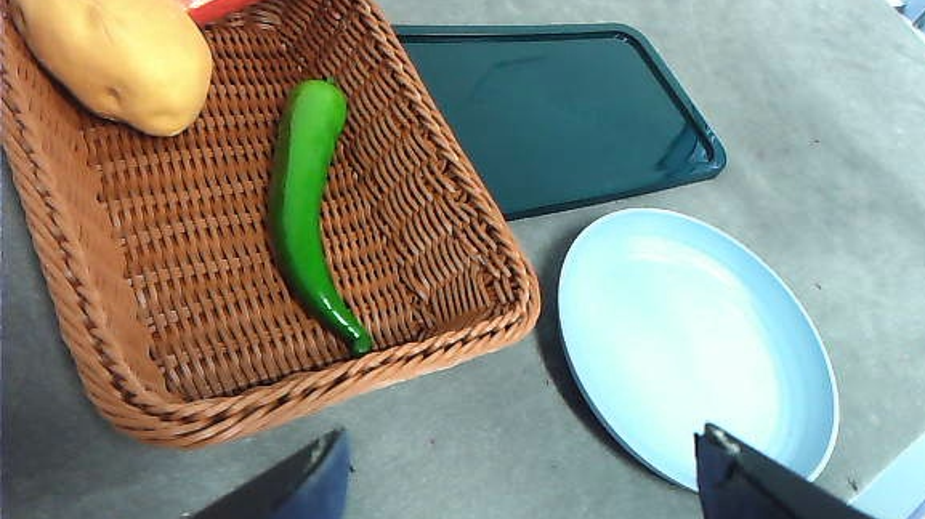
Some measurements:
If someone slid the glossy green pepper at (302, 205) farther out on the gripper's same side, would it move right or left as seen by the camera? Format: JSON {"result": "left"}
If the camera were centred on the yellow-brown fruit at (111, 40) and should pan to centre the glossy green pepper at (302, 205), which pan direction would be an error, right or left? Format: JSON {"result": "left"}
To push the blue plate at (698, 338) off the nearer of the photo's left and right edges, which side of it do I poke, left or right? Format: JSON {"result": "left"}
